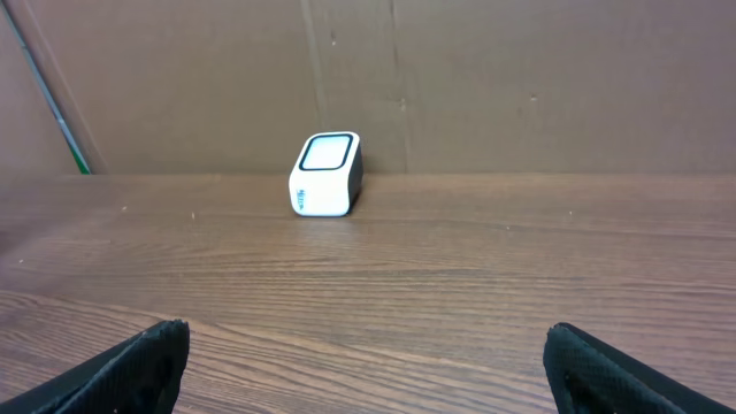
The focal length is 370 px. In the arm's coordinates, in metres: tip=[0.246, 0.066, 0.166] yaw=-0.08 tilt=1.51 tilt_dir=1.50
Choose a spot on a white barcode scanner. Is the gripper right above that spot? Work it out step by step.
White barcode scanner: pixel (326, 178)
Spot straight below the gripper: below the image
Error right in the image ≈ -0.072 m
Error up in the image ≈ 0.409 m
Image right, in the arm's axes = (cos(yaw), sin(yaw)) = (cos(-0.08), sin(-0.08)) = (0.997, -0.080)
Image up, in the arm's axes = (-sin(yaw), cos(yaw)) = (0.080, 0.997)
Move = error right * image right + error up * image up = -0.072 * (0.997, -0.080) + 0.409 * (0.080, 0.997) = (-0.039, 0.414) m
New position = tip + move = (0.246, 0.066) + (-0.039, 0.414) = (0.207, 0.480) m
Length of the move = sqrt((-0.039)^2 + 0.414^2) = 0.416 m
Lined up (within 0.02 m)? 0.416 >= 0.02, so no
